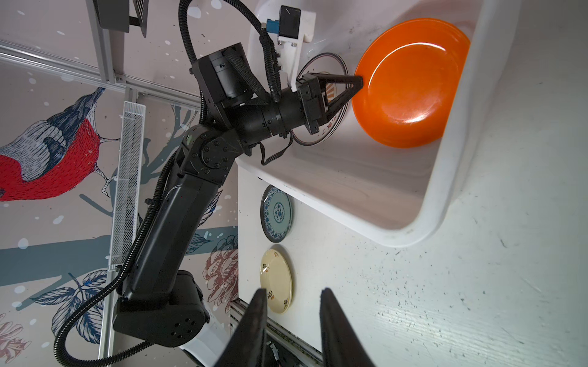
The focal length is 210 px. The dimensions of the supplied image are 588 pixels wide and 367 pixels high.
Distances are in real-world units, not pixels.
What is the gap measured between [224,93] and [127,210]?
0.57 m

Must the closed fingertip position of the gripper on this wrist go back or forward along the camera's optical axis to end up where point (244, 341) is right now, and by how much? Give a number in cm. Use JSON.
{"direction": "back", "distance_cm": 3.0}

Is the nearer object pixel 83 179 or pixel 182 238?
pixel 182 238

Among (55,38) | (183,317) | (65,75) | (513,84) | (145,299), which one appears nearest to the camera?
(513,84)

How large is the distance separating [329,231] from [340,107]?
23.2 cm

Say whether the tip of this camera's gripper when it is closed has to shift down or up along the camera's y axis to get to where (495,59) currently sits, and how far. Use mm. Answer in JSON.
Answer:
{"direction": "up", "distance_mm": 135}

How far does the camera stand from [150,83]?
70.8 centimetres

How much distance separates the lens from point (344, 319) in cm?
7.4

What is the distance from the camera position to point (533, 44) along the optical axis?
8.63 inches

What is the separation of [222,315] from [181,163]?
2.353 ft

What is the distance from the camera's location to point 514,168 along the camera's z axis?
22.6 centimetres

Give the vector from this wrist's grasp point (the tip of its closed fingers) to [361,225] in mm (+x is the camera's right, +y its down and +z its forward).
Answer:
(70, -8, 112)

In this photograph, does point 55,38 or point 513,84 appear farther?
point 55,38

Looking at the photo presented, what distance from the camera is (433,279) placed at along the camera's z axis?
0.28 m

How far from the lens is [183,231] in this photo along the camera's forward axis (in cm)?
28.0

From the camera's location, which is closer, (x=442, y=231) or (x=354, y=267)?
(x=442, y=231)

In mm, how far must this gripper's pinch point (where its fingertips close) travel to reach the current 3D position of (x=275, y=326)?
572

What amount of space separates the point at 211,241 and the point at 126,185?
0.33 meters

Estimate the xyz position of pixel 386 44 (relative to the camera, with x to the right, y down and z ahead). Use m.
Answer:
(0.124, -0.170, 0.276)

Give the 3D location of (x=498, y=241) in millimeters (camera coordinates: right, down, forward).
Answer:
(232, 65, 233)

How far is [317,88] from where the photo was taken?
273 millimetres

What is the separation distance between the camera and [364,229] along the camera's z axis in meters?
0.20

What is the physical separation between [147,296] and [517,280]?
17.21 inches

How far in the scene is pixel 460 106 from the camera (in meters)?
0.15

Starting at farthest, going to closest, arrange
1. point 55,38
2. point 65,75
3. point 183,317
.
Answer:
point 65,75, point 55,38, point 183,317

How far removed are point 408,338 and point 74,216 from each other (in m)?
0.85

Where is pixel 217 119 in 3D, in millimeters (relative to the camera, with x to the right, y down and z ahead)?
(-103, -78, 283)
